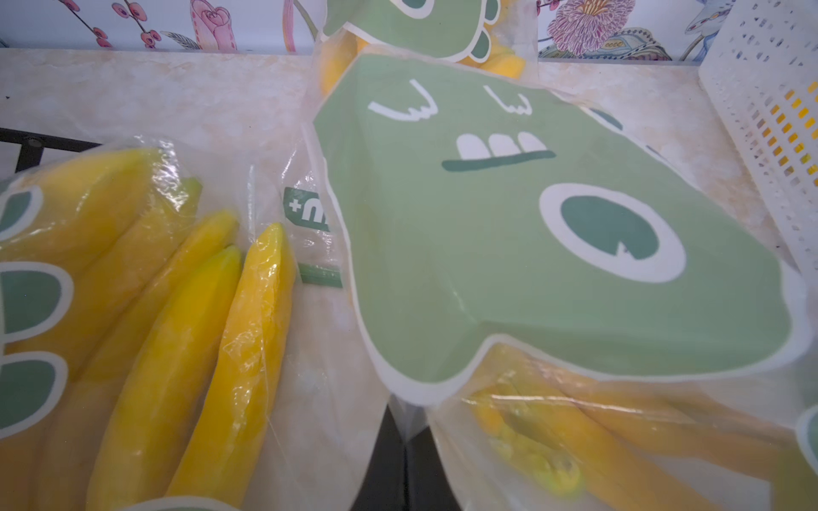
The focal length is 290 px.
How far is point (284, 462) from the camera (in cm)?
17.0
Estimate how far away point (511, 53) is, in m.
0.288
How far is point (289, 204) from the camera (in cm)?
20.8
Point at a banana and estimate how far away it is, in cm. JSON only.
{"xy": [220, 458], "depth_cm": 14.2}
